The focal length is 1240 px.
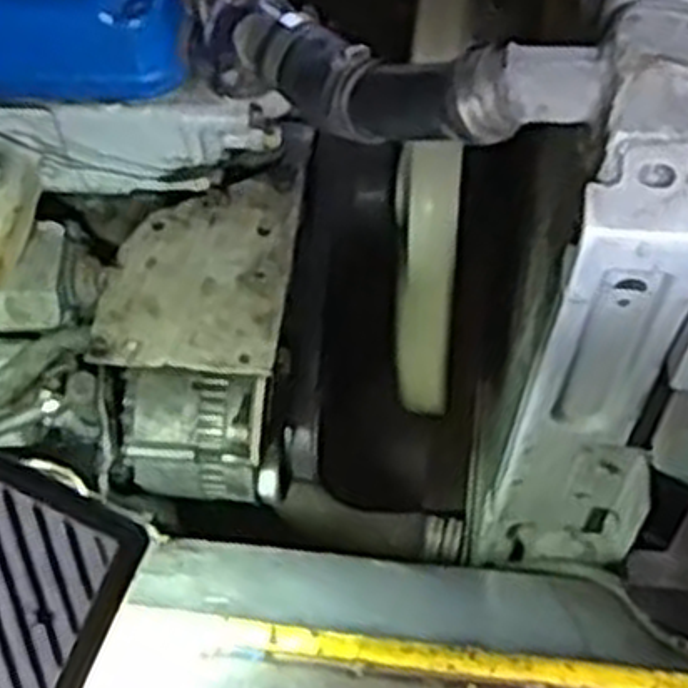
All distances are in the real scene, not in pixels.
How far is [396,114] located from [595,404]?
0.245 metres

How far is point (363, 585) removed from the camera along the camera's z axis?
0.861m

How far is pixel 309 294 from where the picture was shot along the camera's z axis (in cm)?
102.2

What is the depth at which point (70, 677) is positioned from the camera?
20.93 inches

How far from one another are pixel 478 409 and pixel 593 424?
0.431m

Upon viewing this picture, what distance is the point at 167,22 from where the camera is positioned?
905 millimetres

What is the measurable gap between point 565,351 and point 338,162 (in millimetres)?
351

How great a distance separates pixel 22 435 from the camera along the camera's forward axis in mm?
1027

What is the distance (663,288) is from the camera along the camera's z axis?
29.88 inches

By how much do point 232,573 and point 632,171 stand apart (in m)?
0.367

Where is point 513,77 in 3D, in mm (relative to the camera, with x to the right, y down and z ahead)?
(99, -156, 745)

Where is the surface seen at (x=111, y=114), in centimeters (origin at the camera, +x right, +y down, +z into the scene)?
(-18.1, -17.7, 95.2)

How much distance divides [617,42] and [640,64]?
2.0 cm

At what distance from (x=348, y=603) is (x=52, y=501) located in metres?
0.332

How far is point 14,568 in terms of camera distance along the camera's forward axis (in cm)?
53.0

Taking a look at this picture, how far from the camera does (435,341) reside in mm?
1093

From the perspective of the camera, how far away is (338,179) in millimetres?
1086

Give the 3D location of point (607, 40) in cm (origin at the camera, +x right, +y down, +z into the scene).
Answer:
(15.2, -17.6, 74.0)
